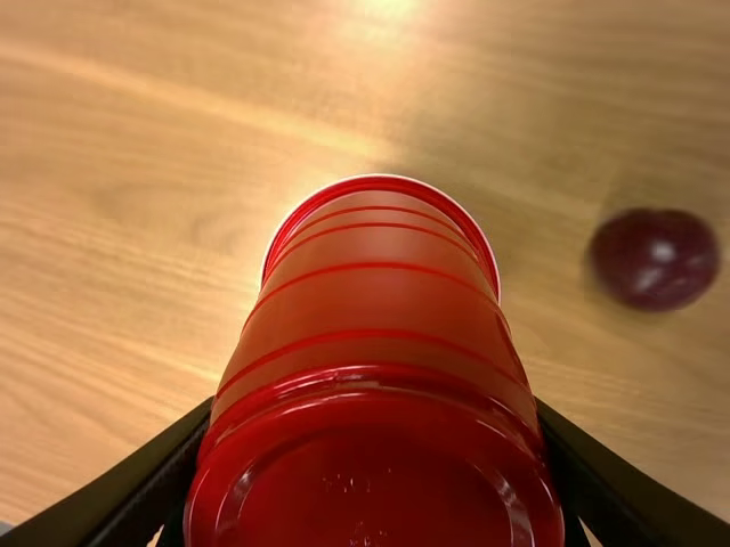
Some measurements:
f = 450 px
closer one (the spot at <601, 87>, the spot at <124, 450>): spot at <601, 87>
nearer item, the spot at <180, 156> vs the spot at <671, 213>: spot at <671, 213>
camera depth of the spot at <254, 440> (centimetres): 6.6
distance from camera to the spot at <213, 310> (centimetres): 27.4
